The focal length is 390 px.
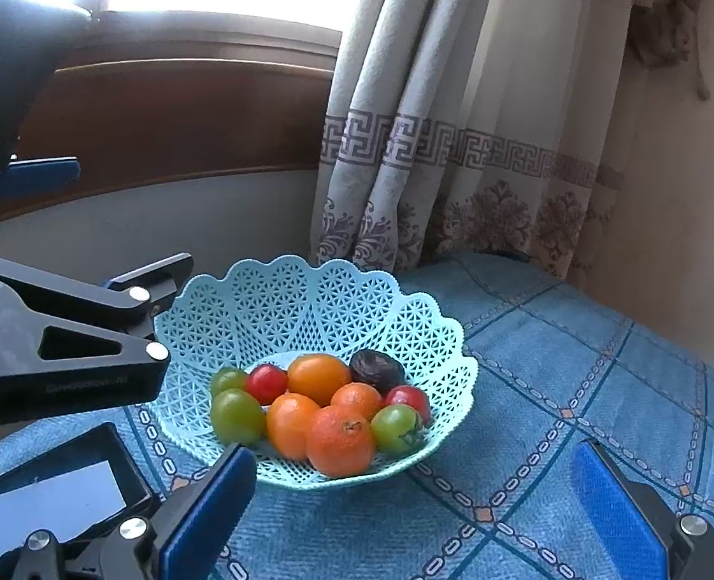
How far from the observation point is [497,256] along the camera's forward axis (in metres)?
0.559

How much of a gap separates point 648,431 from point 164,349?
0.357 meters

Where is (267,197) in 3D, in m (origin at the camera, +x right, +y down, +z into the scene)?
(-0.095, -0.098, 0.401)

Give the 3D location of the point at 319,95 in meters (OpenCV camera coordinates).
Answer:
(-0.045, -0.206, 0.381)

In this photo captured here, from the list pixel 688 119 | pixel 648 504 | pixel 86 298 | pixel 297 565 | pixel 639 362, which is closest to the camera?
pixel 648 504

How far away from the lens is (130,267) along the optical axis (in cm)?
32.8

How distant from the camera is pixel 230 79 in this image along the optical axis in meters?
0.317

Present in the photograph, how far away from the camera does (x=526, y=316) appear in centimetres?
39.9

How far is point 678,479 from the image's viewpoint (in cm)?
20.6

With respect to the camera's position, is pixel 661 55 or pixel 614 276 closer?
pixel 661 55

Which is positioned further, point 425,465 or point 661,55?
point 661,55

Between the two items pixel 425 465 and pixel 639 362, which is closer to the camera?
pixel 425 465

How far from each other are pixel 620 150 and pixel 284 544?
1.141 metres

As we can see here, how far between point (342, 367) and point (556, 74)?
54.5 centimetres

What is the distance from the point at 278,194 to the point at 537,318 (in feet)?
1.023

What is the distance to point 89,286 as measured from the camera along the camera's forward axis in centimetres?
11.1

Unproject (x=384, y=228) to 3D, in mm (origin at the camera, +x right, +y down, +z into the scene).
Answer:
(24, -57, 360)

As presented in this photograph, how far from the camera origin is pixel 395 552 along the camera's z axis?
6.70 inches

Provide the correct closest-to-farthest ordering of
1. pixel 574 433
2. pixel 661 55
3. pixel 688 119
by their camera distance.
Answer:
pixel 574 433, pixel 661 55, pixel 688 119

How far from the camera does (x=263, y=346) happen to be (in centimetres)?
30.4

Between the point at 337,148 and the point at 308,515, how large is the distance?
30.9 centimetres

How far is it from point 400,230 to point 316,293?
14.0cm

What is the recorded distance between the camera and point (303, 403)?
0.216 m
